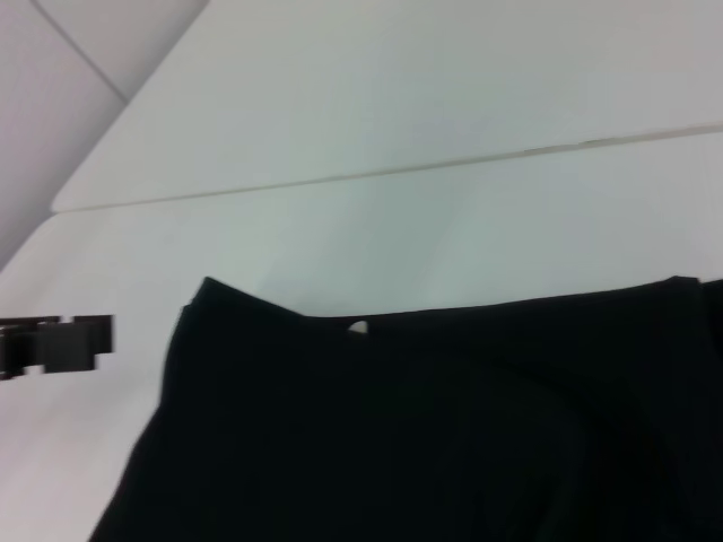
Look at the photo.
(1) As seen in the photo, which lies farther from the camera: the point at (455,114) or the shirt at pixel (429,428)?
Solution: the point at (455,114)
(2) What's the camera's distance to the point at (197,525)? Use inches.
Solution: 12.4 inches
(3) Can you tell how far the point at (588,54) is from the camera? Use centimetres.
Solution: 40.1 centimetres
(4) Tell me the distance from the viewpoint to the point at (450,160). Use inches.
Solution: 16.0 inches
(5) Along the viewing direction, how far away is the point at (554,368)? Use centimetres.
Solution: 27.3 centimetres
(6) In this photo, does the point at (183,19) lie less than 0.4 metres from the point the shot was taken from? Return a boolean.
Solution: false
